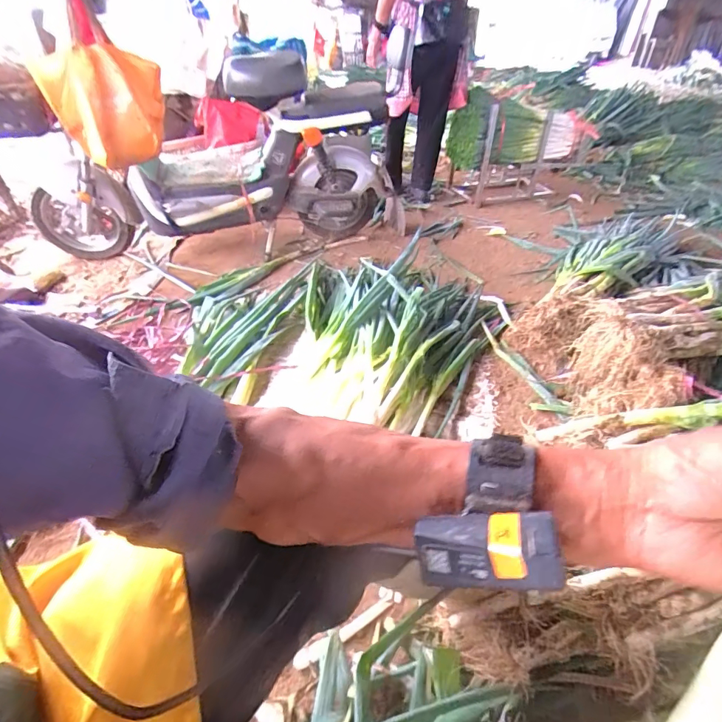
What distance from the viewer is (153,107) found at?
145.4 centimetres

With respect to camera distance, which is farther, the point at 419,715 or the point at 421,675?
the point at 421,675

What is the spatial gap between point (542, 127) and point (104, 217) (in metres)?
2.057

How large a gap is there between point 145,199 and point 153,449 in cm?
174.4

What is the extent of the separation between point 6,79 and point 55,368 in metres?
1.615

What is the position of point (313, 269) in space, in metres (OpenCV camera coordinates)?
(-0.178, -0.341, 1.551)

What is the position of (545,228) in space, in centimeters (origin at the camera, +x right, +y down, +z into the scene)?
(83.6, -60.1, 188.0)

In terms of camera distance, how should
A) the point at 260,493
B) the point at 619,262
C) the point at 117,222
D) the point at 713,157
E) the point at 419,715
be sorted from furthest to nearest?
the point at 713,157
the point at 117,222
the point at 619,262
the point at 419,715
the point at 260,493

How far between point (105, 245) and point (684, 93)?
2885mm

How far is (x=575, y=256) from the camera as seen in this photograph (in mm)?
1489

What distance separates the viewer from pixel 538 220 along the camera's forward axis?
6.339ft

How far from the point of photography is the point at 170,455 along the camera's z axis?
225 millimetres

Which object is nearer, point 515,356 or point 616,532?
point 616,532

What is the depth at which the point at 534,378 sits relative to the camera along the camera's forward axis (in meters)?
1.069

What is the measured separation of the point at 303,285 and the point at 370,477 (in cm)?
132.5

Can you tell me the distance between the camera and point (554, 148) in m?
2.167

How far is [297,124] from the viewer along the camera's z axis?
5.683 feet

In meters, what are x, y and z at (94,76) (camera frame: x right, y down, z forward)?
(-0.847, -0.903, 1.315)

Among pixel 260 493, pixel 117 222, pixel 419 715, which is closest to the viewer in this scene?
pixel 260 493

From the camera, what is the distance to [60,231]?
5.714ft

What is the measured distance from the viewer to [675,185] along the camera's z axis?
2123 millimetres

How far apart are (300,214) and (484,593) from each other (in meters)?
1.702

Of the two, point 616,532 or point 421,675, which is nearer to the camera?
point 616,532
